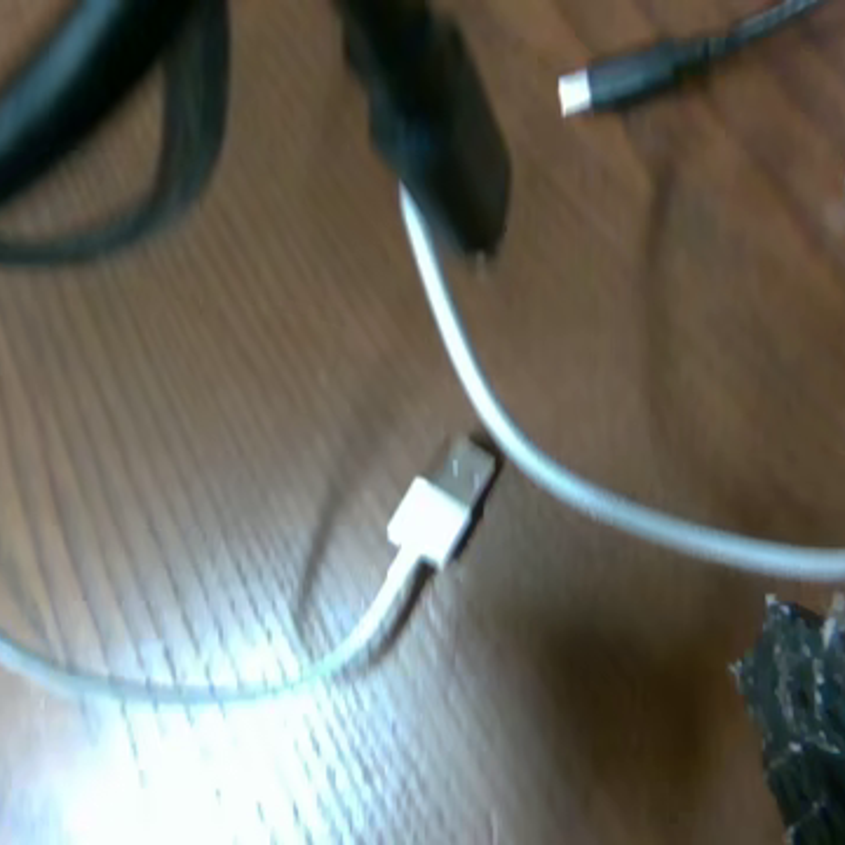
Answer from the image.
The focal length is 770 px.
1. Give me the range from the camera to the plug at (435, 515). Report lengths in millimeters.
169 millimetres.
2. From this photo, how wide is the plug at (435, 515), in millimeters?
16 millimetres.
3. Next: overall length of the plug at (435, 515). Report lengths in millimeters.
27 millimetres.
